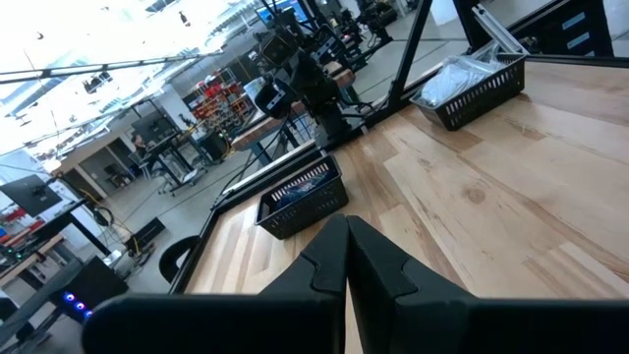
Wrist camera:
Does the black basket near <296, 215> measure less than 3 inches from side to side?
no
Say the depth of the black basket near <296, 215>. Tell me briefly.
Somewhere near 19.4 inches.
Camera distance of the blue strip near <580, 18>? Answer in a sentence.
The camera is 26.0 inches from the blue strip near <580, 18>.
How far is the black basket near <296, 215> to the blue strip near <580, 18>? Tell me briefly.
Close to 28.5 inches.
